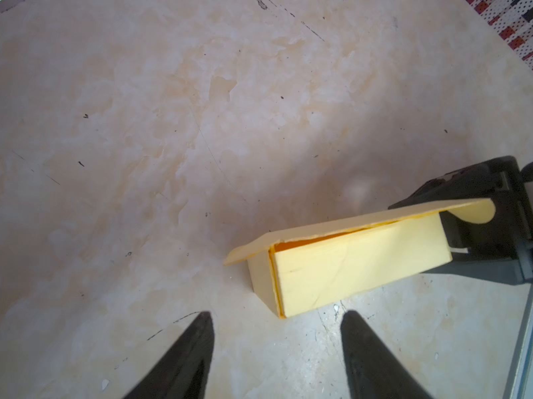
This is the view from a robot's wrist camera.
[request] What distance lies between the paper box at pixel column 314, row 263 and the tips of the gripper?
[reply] Roughly 5.7 cm.
